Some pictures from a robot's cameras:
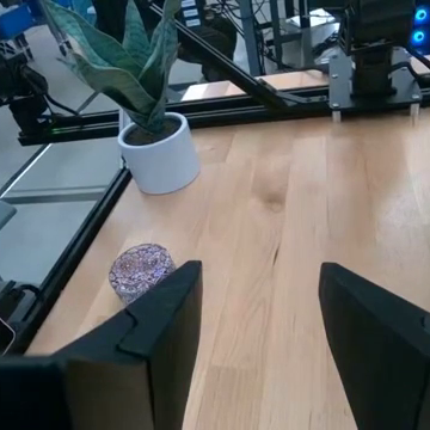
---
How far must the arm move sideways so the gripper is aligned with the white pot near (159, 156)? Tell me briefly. Around 4 inches left.
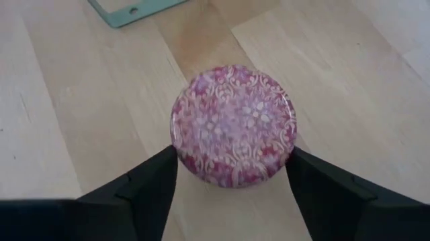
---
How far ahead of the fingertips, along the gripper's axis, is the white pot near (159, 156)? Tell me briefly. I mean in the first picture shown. About 15 inches, forward only.
